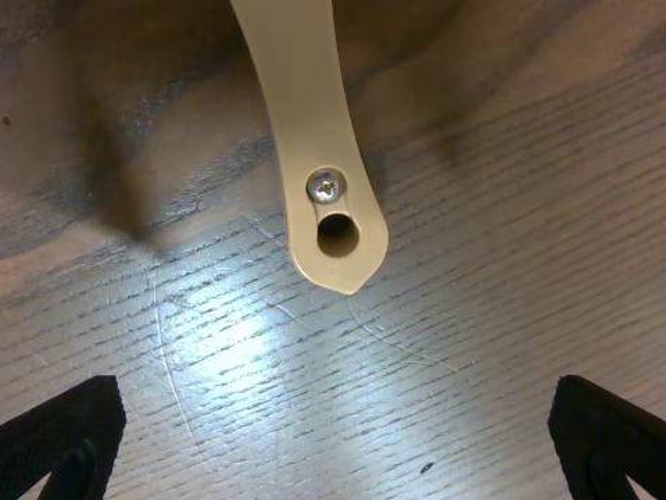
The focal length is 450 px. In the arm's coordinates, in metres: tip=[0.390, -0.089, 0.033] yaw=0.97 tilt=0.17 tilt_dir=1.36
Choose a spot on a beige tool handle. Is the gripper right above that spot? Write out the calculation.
Beige tool handle: at (339, 238)
Spot straight below the gripper: (310, 312)
Offset right in the picture ≈ 0.007 m
Offset up in the picture ≈ 0.028 m
Picture right, in the arm's axes = (cos(yaw), sin(yaw)) = (cos(0.97), sin(0.97)) = (0.565, 0.825)
Picture up, in the arm's axes = (-sin(yaw), cos(yaw)) = (-0.825, 0.565)
Move = offset right * picture right + offset up * picture up = 0.007 * (0.565, 0.825) + 0.028 * (-0.825, 0.565) = (-0.019, 0.022) m
Goal = tip + move = (0.390, -0.089) + (-0.019, 0.022) = (0.371, -0.067) m
Length of the move = sqrt((-0.019)^2 + 0.022^2) = 0.029 m
Lined up (within 0.02 m)? 0.029 >= 0.02, so no
